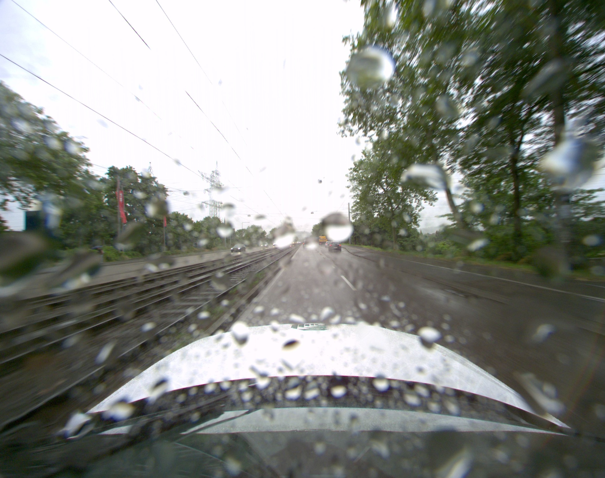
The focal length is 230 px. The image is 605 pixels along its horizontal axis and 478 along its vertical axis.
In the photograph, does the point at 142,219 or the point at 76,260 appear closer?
the point at 76,260

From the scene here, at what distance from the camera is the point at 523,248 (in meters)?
16.3

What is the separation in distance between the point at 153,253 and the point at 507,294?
45220mm

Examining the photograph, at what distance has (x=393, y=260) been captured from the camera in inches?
617

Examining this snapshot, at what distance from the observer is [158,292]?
836 cm

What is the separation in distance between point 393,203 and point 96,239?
37.7m

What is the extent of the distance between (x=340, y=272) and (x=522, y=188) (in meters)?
17.1

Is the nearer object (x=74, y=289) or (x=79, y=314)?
(x=79, y=314)

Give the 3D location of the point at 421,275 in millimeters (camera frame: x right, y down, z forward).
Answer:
(4799, 1556, 9493)

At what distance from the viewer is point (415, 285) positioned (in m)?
7.87

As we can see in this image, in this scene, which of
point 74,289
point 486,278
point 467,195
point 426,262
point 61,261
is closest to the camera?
point 486,278

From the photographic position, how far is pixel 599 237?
11.9m

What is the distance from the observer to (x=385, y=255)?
20.9 m

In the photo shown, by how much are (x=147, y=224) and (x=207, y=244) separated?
1379cm

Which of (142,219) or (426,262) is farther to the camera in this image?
(142,219)

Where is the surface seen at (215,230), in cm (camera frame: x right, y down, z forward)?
(-2838, -209, 7064)

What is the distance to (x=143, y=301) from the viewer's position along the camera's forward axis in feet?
21.2

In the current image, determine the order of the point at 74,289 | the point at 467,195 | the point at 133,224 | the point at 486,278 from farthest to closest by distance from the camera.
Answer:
the point at 133,224 → the point at 467,195 → the point at 74,289 → the point at 486,278

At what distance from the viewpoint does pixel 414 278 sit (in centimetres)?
907

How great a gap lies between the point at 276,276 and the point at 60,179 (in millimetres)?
18497

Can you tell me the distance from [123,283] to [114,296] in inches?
76.0

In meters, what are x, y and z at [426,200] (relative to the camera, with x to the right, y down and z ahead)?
(11.86, -3.65, 22.51)

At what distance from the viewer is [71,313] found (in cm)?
608
